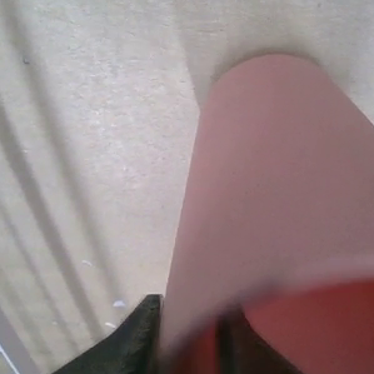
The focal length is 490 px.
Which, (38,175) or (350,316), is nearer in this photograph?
(350,316)

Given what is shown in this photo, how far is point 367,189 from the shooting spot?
0.379 ft

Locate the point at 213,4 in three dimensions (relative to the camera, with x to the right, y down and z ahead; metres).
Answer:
(0.010, -0.070, 0.191)

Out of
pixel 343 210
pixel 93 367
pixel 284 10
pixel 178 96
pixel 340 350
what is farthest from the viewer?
pixel 178 96

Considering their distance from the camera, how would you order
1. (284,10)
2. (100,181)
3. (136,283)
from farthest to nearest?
(136,283)
(100,181)
(284,10)

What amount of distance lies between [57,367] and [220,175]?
75 millimetres

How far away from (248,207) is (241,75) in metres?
0.086

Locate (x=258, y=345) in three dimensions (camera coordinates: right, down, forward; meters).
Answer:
(0.015, 0.032, 0.096)

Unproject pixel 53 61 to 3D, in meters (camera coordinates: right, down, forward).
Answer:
(-0.055, -0.052, 0.210)

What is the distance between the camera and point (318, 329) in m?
0.167

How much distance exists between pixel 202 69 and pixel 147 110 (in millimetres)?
31

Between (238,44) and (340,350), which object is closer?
(340,350)

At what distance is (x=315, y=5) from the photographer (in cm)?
18.8

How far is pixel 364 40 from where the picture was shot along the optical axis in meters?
0.194

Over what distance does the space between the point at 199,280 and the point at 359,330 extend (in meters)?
0.079

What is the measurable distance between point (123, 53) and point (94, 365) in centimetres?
14.6

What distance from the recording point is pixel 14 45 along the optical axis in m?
0.207

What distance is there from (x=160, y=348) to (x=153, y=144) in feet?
0.434

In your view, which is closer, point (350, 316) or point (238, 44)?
point (350, 316)

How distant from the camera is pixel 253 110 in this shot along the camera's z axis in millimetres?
164

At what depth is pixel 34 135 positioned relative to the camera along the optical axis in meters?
0.232

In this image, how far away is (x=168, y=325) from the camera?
112 mm

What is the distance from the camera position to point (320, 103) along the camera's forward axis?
0.535 ft
